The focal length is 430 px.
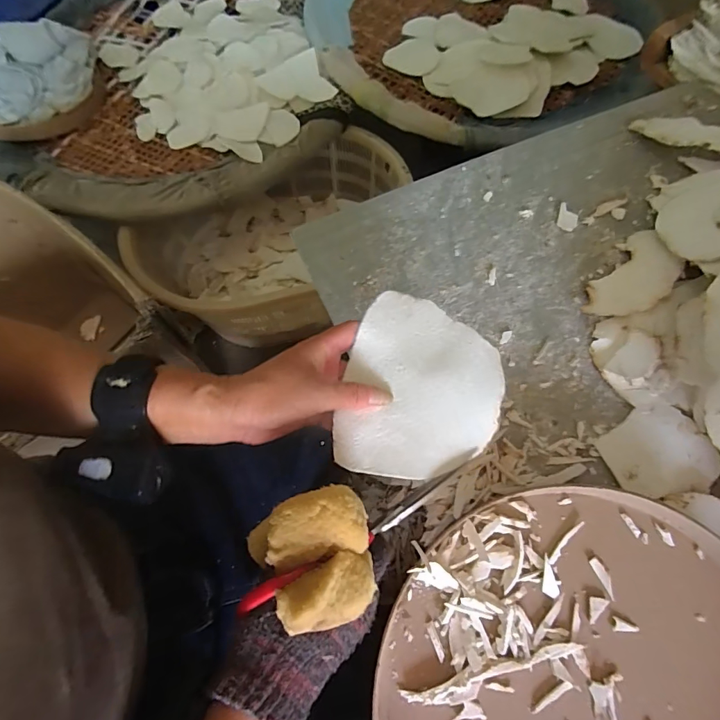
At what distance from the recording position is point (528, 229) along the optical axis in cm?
47.8

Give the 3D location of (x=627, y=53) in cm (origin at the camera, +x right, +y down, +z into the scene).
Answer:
(63.2, -71.8, 98.5)

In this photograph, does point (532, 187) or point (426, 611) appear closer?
point (426, 611)

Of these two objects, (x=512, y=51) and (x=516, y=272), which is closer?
(x=516, y=272)

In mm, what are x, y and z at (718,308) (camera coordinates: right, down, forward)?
(304, -43, 344)

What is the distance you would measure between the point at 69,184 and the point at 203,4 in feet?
2.221

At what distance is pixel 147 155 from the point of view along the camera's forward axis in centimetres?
99.9

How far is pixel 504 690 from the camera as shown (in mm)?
315

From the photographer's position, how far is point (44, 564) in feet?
0.692

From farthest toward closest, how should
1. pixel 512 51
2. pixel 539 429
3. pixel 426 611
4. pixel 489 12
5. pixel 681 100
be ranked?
pixel 489 12
pixel 512 51
pixel 681 100
pixel 539 429
pixel 426 611

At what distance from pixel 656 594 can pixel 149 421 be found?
400mm

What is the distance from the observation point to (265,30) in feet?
3.484

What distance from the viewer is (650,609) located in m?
0.316

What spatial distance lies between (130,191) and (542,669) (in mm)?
1045

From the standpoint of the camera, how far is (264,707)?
0.236m

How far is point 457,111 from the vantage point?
0.932 m

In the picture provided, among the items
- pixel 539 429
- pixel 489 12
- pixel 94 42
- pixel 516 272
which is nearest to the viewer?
pixel 539 429

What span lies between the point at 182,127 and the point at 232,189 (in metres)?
0.251

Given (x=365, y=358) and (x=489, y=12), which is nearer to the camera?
(x=365, y=358)

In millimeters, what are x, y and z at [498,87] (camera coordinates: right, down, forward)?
(304, -587, 924)

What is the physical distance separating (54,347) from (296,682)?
0.860 ft

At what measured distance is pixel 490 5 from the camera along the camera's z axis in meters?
1.103

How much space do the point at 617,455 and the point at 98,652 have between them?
40.0cm
